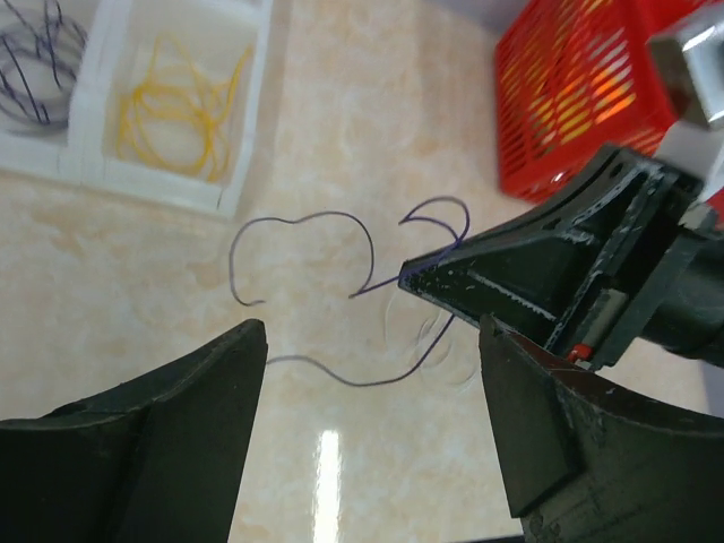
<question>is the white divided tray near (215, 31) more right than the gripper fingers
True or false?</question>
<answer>False.</answer>
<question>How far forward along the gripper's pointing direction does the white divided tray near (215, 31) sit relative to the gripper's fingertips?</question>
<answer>34.2 centimetres.</answer>
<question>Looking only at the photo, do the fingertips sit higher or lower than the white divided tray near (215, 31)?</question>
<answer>Lower.</answer>
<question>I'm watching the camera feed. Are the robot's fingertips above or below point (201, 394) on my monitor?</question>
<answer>Above.</answer>
